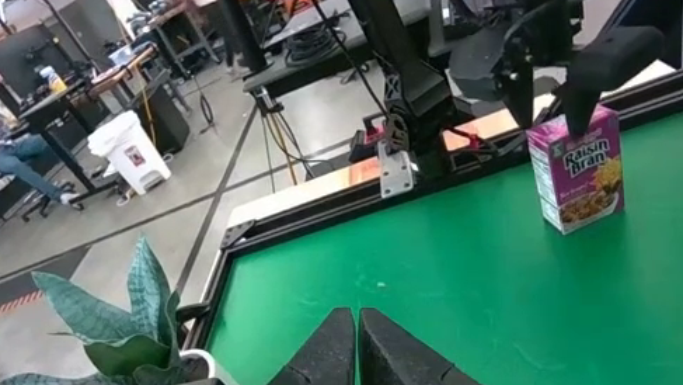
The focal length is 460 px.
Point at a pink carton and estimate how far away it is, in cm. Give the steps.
Position in the image: (577, 165)
Edges: (536, 179), (620, 161)
Size in the image = √((620 - 536)² + (179 - 161)²) = 86 px
Actual size ≈ 8.5 cm
Depth = focal length · actual size / size in the image = 460 · 8.5 / 86 = 45.5 cm
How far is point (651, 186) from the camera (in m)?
0.504
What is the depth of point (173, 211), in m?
3.379
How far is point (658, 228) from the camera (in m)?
0.459
